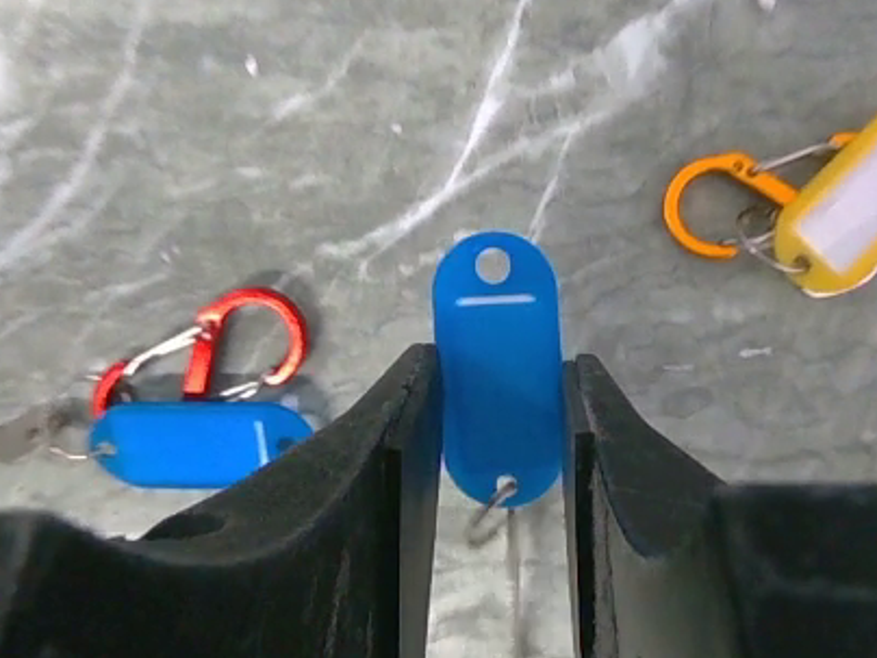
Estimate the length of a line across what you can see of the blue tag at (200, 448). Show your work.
Actual span ≈ 1.9 cm
Opposite edges: (200, 402), (200, 487)
Span in the image = 487 − 402 = 85 px
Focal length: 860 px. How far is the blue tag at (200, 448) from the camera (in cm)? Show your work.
Distance from the camera = focal length × actual span / span in the image = 860 × 1.9 / 85 = 19.2 cm
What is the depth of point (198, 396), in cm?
18.4
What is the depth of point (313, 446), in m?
0.100
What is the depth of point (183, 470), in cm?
18.1
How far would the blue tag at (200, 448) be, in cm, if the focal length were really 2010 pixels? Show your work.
Distance from the camera = focal length × actual span / span in the image = 2010 × 1.9 / 85 = 44.9 cm
